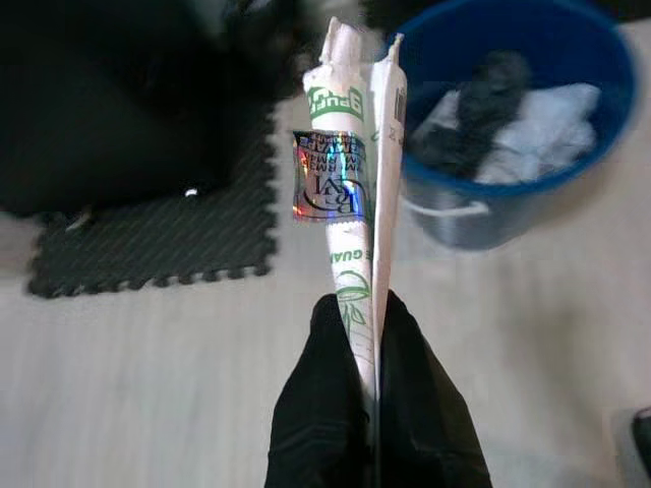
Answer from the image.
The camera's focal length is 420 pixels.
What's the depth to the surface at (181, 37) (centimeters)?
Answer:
About 78.2 centimeters
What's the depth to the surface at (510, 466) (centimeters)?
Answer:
About 60.7 centimeters
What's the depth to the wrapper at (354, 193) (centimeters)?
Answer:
About 8.8 centimeters
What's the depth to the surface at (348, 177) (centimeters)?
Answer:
About 9.0 centimeters
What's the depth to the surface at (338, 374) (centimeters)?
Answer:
About 6.7 centimeters
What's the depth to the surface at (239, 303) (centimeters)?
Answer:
About 78.7 centimeters
